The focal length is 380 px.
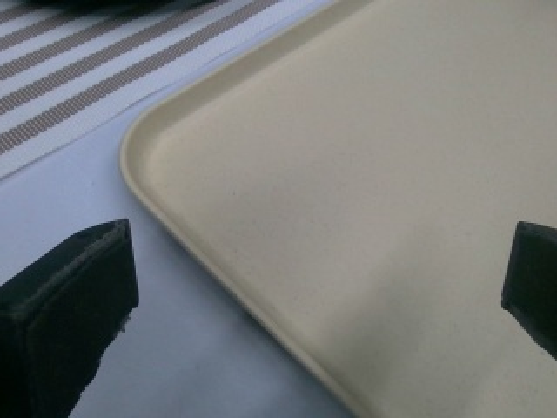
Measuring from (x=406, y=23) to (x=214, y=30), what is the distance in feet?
0.386

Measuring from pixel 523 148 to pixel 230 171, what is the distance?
0.142m

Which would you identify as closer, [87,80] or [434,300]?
[434,300]

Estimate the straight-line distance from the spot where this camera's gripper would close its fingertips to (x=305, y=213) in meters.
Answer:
0.043

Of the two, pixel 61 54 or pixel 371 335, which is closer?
pixel 371 335

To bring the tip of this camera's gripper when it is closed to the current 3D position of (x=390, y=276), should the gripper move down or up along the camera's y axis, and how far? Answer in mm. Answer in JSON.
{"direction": "down", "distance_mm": 18}

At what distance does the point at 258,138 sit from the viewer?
0.577 ft

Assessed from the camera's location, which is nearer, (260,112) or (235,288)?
(235,288)

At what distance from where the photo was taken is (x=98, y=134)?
0.175 metres

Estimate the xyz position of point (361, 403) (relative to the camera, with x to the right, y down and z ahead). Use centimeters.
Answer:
(2.6, 6.1, 11.8)

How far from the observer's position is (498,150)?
0.180m

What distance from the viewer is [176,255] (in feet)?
0.476

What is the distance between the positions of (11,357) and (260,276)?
92 mm

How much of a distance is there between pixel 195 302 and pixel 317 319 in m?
0.044

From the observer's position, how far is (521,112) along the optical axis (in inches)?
7.67

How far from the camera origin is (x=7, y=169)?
162mm

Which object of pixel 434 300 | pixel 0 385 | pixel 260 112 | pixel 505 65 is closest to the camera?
pixel 0 385

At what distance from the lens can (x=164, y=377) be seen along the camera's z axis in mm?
122

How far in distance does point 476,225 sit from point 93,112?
182 mm

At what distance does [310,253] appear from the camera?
0.146 meters

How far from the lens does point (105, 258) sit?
7.6 centimetres

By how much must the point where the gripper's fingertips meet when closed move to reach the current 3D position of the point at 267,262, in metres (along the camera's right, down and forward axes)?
(-0.016, 0.013, 0.030)

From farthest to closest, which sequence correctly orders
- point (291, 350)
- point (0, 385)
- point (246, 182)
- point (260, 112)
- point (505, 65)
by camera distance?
point (505, 65), point (260, 112), point (246, 182), point (291, 350), point (0, 385)

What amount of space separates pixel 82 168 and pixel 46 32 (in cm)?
10.5

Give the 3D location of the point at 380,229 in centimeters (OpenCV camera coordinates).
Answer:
(4.2, 0.8, 15.3)

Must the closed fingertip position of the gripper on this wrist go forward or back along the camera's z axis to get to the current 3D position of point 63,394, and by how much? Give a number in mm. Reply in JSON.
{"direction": "back", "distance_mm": 51}

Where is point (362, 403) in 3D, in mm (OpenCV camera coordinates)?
(27, 61, 118)
